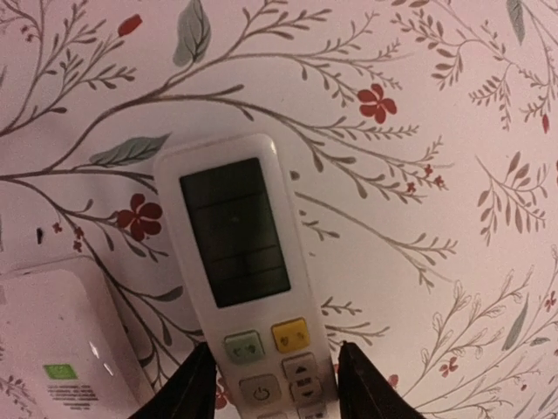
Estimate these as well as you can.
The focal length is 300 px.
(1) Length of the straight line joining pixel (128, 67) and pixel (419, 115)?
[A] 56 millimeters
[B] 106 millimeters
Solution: [B]
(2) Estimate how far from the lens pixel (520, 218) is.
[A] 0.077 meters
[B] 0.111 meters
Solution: [B]
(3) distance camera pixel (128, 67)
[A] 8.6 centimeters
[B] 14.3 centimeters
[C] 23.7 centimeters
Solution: [A]
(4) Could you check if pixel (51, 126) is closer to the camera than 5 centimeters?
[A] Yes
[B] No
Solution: [B]
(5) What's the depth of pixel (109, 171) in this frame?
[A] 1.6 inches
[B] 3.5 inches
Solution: [B]
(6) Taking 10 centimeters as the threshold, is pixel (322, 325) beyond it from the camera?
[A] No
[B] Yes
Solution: [A]
